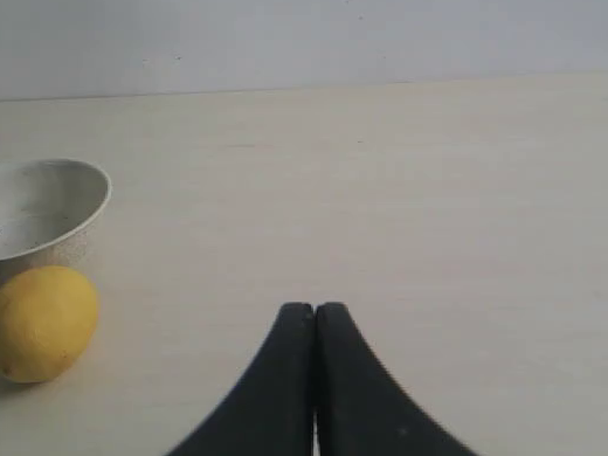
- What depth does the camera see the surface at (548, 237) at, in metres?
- That's 0.429 m.
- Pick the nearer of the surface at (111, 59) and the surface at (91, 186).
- It's the surface at (91, 186).
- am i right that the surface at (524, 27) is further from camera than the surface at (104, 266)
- Yes.
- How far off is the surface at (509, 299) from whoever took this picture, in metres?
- Depth: 0.380 m.
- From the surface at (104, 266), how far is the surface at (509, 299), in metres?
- ~0.279 m
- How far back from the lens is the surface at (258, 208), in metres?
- I'd estimate 0.471 m.
